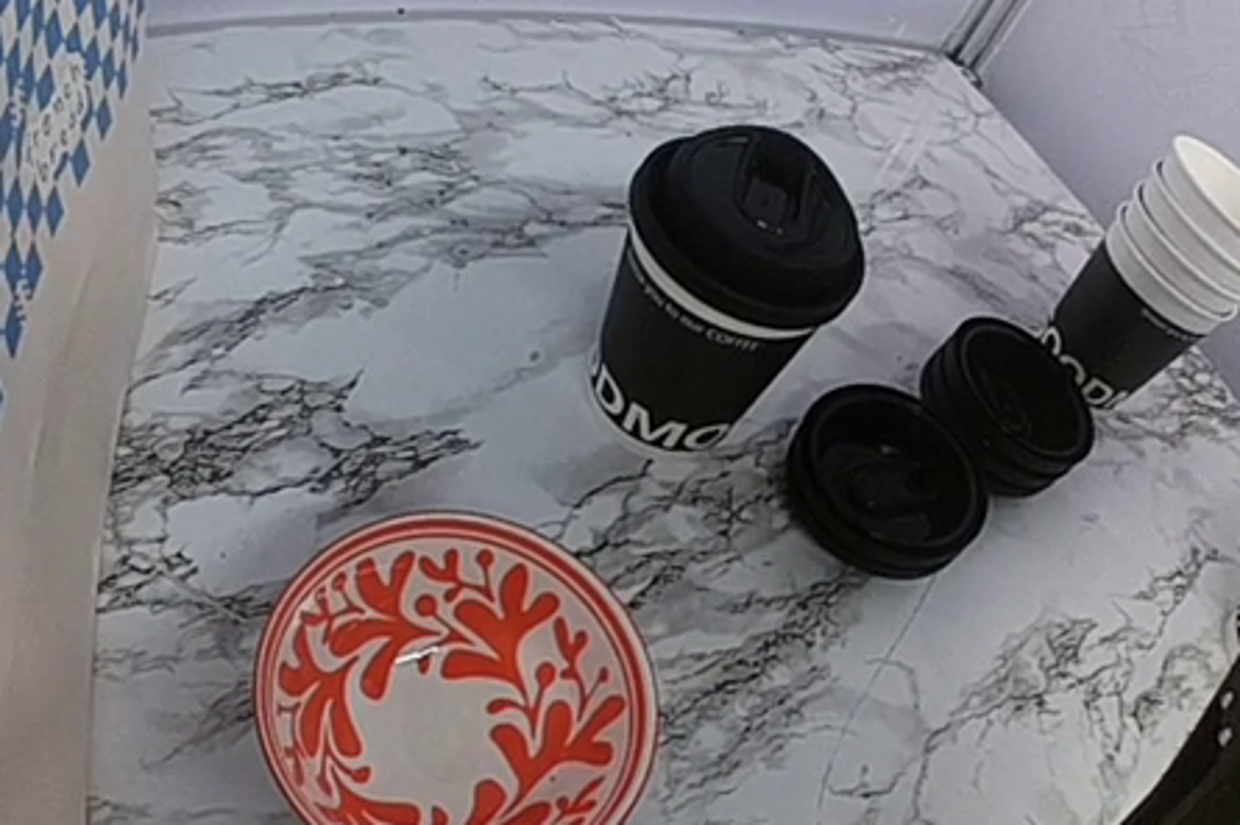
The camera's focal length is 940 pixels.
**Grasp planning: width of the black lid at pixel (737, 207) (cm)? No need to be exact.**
8

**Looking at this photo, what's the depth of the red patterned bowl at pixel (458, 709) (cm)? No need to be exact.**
29

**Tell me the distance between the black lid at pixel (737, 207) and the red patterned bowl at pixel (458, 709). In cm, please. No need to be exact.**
19

